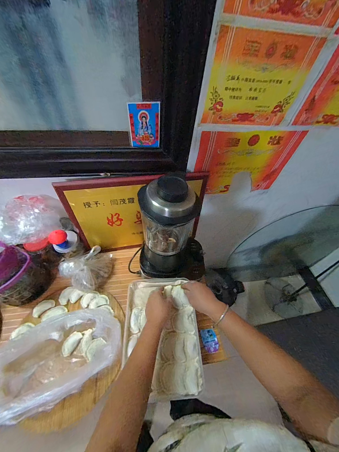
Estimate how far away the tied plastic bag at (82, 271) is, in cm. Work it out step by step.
Edge pixels: (58, 267), (113, 267)
Real size ≈ 20.8 cm
Size in the image = 113 - 58 = 55 px
Focal length ≈ 160 px
Depth = focal length × real size / size in the image = 160 × 20.8 / 55 = 60.5 cm
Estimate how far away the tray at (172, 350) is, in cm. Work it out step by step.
Edge pixels: (151, 279), (167, 401)
Real size ≈ 37.9 cm
Size in the image = √((167 - 151)² + (401 - 279)²) = 123 px
Depth = focal length × real size / size in the image = 160 × 37.9 / 123 = 49.3 cm
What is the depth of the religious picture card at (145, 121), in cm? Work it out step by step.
Edge pixels: (143, 101), (143, 147)
Real size ≈ 12.1 cm
Size in the image = 147 - 101 = 46 px
Depth = focal length × real size / size in the image = 160 × 12.1 / 46 = 42.1 cm
